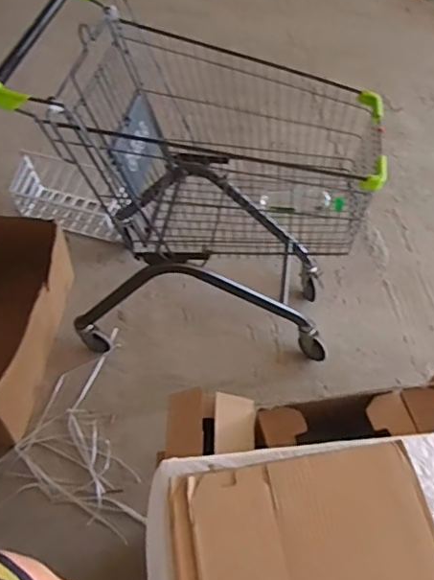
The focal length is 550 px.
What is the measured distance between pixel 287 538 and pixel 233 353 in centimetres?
104.2

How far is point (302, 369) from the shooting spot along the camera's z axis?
1.66 m

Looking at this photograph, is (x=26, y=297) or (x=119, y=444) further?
(x=26, y=297)

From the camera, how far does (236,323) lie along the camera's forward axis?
1.76 meters

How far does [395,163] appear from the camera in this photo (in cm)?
220.2

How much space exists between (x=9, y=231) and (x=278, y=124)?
2.928 ft

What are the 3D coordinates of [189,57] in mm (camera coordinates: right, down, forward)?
(-67, -569, 1273)

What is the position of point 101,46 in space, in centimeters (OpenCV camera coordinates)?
(-24.5, -51.8, 110.9)

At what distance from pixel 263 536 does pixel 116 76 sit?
3.259ft

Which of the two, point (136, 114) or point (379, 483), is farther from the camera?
point (136, 114)

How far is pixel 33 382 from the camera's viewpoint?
1587 millimetres

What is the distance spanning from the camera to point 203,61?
4.203 feet

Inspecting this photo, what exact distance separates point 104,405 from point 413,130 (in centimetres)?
174.9

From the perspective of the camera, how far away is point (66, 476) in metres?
1.50

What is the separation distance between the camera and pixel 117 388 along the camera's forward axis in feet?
5.30

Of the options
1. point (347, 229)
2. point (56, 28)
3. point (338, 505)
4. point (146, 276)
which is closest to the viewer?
point (338, 505)

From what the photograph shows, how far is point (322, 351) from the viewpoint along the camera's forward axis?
63.97 inches

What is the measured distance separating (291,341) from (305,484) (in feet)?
3.39

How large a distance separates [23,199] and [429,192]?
5.101 feet

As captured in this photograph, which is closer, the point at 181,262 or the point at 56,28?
the point at 56,28

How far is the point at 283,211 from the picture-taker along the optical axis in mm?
1343

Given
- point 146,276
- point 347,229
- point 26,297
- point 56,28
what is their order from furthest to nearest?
point 26,297 → point 146,276 → point 347,229 → point 56,28

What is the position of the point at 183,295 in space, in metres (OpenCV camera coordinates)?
(-0.108, 0.009, 1.796)
